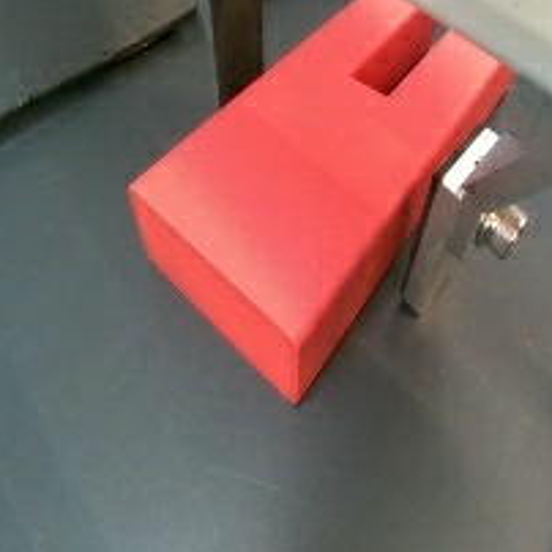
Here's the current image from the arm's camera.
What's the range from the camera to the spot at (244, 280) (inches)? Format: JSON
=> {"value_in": 4.1}
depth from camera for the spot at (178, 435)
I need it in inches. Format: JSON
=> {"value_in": 4.4}
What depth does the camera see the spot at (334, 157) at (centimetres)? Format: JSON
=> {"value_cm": 12.6}
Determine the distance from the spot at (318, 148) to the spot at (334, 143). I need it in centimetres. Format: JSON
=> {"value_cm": 0.5}
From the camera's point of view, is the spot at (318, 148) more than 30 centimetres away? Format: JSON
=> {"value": false}
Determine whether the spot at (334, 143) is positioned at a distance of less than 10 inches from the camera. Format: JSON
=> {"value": true}
